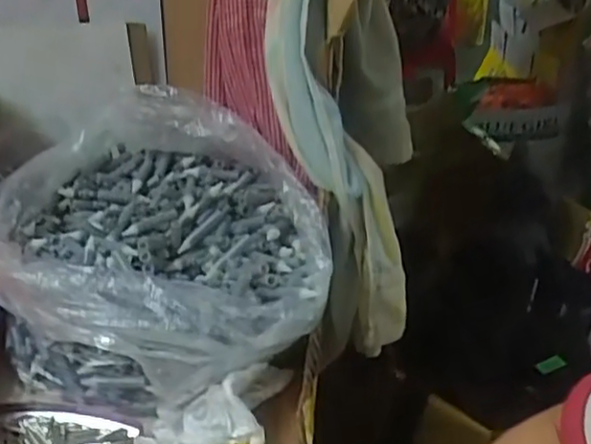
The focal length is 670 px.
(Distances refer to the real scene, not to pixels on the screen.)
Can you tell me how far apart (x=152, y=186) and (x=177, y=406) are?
0.224m

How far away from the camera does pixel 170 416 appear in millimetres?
462

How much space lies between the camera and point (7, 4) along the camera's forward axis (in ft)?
1.897

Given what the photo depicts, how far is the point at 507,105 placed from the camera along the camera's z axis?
6.095 ft

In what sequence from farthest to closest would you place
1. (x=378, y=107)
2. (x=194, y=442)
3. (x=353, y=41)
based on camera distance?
1. (x=378, y=107)
2. (x=353, y=41)
3. (x=194, y=442)

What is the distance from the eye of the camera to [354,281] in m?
0.579

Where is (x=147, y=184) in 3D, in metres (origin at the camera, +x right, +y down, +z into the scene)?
(-0.136, -0.034, 0.606)

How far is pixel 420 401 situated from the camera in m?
0.638

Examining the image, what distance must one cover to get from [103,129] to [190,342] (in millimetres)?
256

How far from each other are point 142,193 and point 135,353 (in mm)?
191

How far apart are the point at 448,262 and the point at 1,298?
1.586 feet

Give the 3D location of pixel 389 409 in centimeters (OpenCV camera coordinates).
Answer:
(8.6, 17.5, 63.1)

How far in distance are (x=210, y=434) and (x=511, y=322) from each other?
1.275ft

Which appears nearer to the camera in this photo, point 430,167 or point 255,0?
point 255,0

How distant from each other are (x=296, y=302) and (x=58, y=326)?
17.0cm

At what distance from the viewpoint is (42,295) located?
46.0 centimetres

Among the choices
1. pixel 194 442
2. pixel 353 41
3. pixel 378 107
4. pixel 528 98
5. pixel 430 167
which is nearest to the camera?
pixel 194 442

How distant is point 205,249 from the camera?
55.7 centimetres

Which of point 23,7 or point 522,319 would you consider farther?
point 522,319

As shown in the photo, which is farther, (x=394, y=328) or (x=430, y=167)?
(x=430, y=167)

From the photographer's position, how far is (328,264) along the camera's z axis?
49.5 centimetres

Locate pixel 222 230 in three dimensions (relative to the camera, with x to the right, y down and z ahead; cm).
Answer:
(-6.2, 0.7, 56.5)

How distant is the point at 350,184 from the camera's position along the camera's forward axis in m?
0.517
